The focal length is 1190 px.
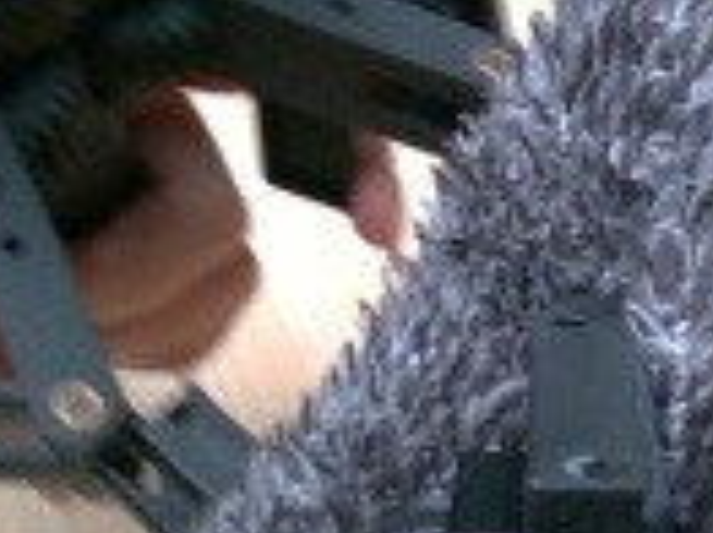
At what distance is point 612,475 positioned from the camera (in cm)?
7.0

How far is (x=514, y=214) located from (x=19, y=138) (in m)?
0.102

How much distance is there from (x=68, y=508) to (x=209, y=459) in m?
0.170

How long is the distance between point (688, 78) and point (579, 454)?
0.030 meters

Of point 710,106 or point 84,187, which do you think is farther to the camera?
point 84,187

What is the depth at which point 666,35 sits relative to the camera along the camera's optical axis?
0.278 ft

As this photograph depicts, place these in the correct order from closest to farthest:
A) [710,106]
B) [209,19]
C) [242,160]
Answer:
1. [710,106]
2. [209,19]
3. [242,160]

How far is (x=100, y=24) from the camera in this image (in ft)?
0.591

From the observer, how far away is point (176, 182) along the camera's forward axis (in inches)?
8.13

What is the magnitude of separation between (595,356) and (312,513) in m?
0.023

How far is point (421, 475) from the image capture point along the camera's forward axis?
0.283 feet

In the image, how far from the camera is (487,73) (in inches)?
6.71

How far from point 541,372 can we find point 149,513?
8.0 centimetres

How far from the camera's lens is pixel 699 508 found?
0.275ft

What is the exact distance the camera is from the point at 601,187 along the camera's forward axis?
0.280 ft

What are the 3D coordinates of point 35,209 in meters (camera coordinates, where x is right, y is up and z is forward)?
(-0.040, 0.007, 0.160)

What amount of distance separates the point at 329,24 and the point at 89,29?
0.035m

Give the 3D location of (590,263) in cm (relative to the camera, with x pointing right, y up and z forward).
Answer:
(1.8, 0.0, 8.7)

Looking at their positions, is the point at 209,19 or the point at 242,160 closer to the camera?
the point at 209,19

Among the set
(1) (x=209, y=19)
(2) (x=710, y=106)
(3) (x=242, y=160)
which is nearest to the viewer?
(2) (x=710, y=106)

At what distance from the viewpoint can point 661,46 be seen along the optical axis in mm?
85

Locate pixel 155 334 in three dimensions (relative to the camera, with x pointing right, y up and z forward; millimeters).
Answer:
(-34, -12, 215)
